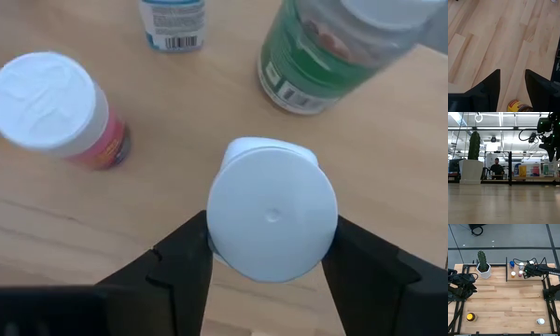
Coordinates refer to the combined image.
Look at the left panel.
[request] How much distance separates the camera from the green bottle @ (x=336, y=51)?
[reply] 13.2 cm
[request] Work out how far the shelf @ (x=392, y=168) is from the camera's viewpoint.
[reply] 21.5 cm
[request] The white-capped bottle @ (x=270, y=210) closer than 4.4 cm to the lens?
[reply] no
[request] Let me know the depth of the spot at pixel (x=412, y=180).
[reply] 21.5 cm
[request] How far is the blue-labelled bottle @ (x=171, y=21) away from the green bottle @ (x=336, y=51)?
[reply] 9.3 cm
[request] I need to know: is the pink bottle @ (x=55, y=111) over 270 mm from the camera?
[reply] no
